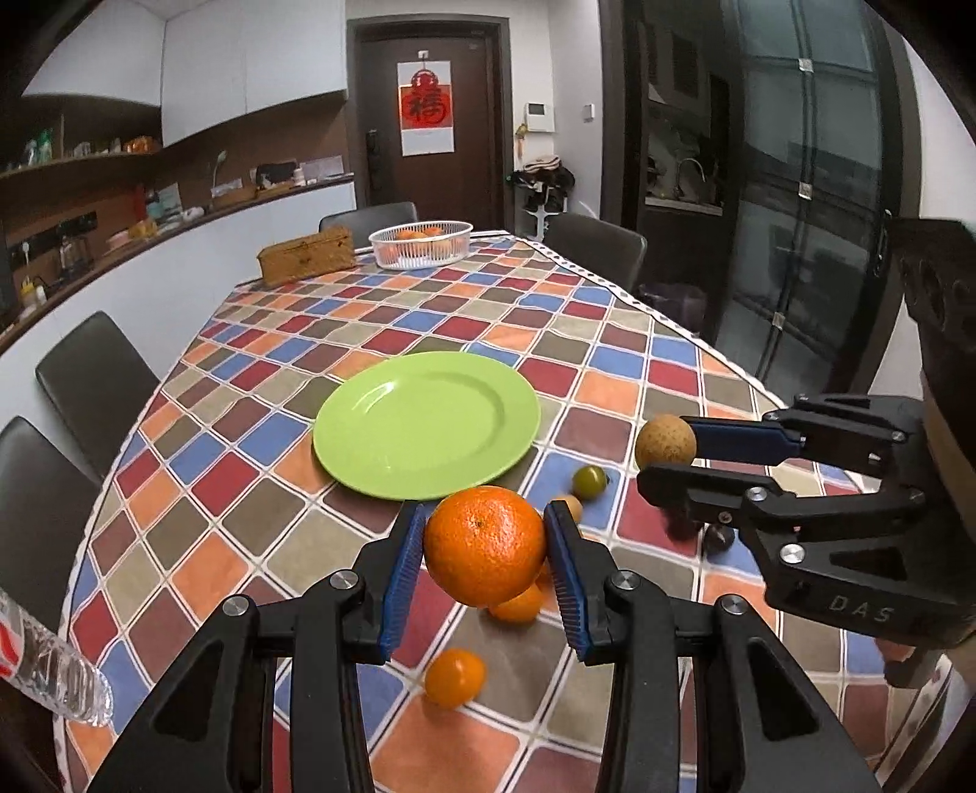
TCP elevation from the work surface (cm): 12.8
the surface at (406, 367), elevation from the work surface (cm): 1.8
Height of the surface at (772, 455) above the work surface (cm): 14.7
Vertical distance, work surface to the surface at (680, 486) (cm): 14.2
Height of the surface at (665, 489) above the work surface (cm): 13.7
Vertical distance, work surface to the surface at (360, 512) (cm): 0.0
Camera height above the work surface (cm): 23.6
